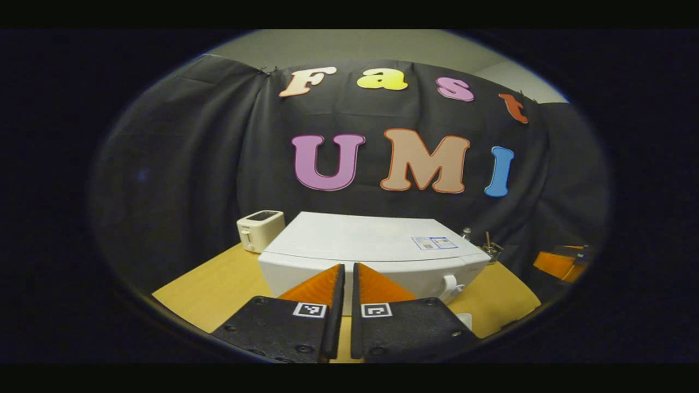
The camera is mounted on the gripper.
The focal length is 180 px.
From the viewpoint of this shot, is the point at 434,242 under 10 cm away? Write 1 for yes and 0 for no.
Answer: 0
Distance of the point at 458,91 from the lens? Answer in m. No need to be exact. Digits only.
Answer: 0.51
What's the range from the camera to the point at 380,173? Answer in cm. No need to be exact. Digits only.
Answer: 66
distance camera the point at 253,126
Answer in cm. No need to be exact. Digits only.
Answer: 70
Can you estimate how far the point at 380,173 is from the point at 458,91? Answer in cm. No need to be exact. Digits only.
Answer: 58
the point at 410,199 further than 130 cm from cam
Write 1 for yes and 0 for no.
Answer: 0
